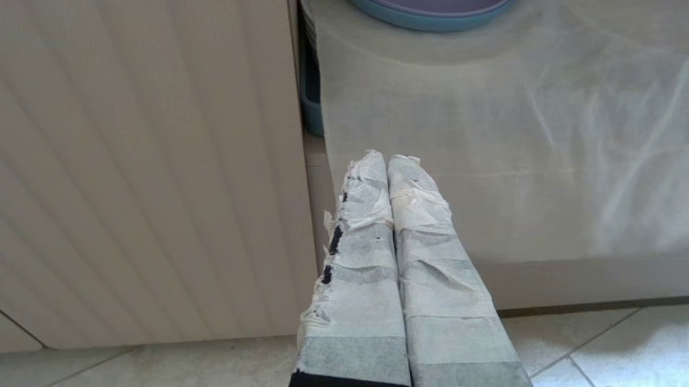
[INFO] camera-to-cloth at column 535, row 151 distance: 45 cm
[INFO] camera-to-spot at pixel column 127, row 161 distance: 40 cm
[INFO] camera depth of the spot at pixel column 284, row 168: 42 cm
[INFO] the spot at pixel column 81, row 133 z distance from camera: 37 cm
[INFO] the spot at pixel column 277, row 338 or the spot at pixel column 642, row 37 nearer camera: the spot at pixel column 642, row 37
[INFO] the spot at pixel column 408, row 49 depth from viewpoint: 43 cm
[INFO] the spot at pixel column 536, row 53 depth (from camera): 45 cm
